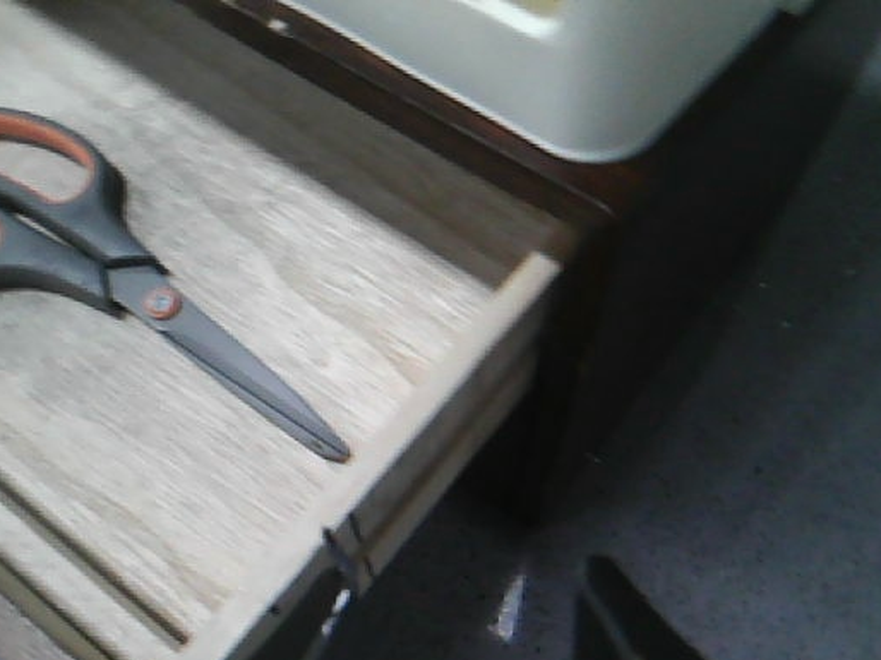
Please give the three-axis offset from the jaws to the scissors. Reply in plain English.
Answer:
The hand-frame displacement from the fingertips to the scissors is 115 mm left, 12 mm up and 174 mm forward.
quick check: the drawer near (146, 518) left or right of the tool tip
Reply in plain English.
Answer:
With respect to the fingers, the drawer near (146, 518) is located on the left.
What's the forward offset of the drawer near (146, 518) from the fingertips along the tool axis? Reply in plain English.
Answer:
The forward distance from the fingertips along the gripper's axis to the drawer near (146, 518) is 117 mm.
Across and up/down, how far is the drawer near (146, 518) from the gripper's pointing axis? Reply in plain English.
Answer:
To center the drawer near (146, 518) on the tool axis, the gripper moves 90 mm left and 48 mm down.
